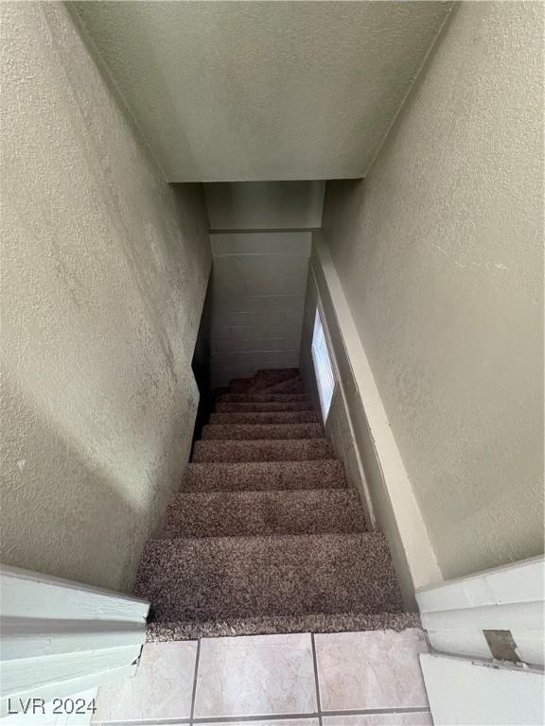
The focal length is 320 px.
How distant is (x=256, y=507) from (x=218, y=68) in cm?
163

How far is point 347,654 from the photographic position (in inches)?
35.2

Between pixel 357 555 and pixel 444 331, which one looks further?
pixel 357 555

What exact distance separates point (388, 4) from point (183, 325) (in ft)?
4.80

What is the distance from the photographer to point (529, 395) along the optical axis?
578 millimetres

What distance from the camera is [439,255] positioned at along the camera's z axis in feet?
2.88

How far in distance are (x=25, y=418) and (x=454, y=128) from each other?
1152mm

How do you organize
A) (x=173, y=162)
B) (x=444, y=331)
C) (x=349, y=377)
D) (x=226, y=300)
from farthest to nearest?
(x=226, y=300)
(x=349, y=377)
(x=173, y=162)
(x=444, y=331)

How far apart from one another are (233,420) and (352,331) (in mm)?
1692

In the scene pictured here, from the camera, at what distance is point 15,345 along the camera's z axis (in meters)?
0.58

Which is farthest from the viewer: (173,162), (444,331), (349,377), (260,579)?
(349,377)

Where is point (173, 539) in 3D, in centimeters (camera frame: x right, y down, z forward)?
(-39, 70, 128)

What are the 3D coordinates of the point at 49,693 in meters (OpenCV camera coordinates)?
(-0.44, 0.66, 0.64)

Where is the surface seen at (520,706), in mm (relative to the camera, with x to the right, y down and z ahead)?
(434, 601, 564)

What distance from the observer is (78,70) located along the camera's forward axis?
2.61 feet

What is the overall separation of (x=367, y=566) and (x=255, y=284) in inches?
112

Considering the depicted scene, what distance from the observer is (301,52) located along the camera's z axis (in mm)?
894

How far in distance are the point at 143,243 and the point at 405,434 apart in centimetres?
119

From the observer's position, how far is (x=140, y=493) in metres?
1.17

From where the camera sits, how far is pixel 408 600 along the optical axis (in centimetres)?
104

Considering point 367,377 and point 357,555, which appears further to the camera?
point 367,377

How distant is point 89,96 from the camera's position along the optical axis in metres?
0.85

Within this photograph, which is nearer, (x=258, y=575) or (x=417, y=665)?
(x=417, y=665)
